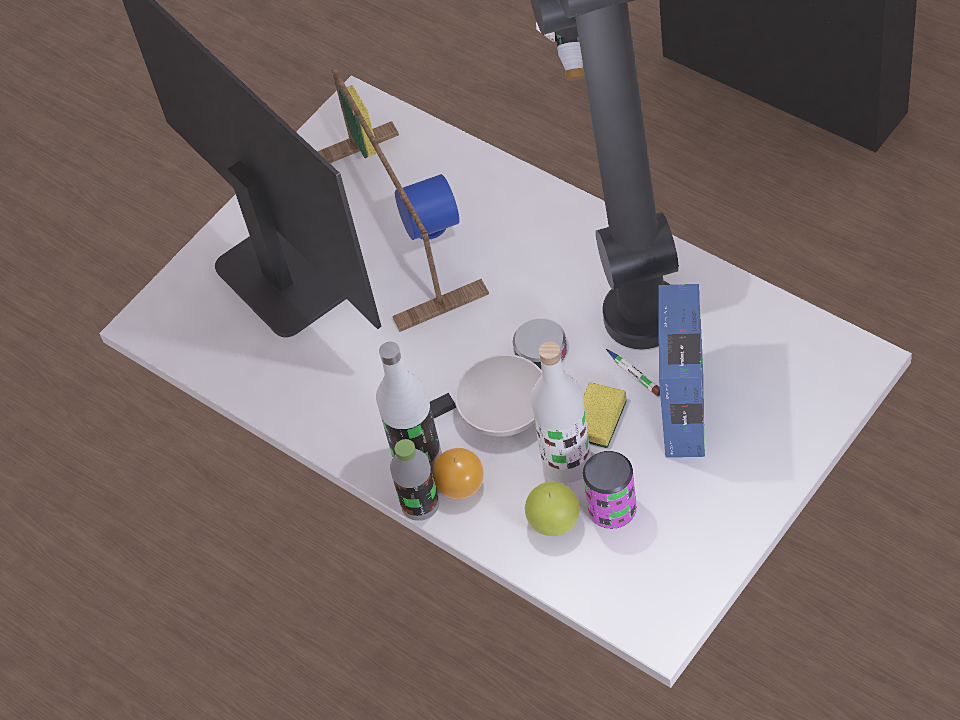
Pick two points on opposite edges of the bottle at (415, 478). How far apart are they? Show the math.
True span ≈ 5.8 cm
Edges: (394, 484), (431, 474)
Span in the image = √((431 - 394)² + (484 - 474)²) = 38 px
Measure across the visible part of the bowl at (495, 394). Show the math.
True span ≈ 13.2 cm
Edges: (490, 435), (502, 354)
Span in the image = √((502 - 490)² + (435 - 354)²) = 82 px
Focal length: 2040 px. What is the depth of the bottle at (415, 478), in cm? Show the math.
Distance from the camera = focal length × true span / span in the image = 2040 × 5.8 / 38 = 311.4 cm
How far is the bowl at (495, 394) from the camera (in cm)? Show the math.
Distance from the camera = focal length × true span / span in the image = 2040 × 13.2 / 82 = 328.4 cm
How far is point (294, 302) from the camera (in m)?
3.366
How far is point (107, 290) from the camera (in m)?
4.655
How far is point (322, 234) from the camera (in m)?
3.072
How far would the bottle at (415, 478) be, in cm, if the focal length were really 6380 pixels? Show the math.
Distance from the camera = focal length × true span / span in the image = 6380 × 5.8 / 38 = 973.8 cm
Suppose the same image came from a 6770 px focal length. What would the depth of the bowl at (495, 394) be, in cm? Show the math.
Distance from the camera = focal length × true span / span in the image = 6770 × 13.2 / 82 = 1089.8 cm
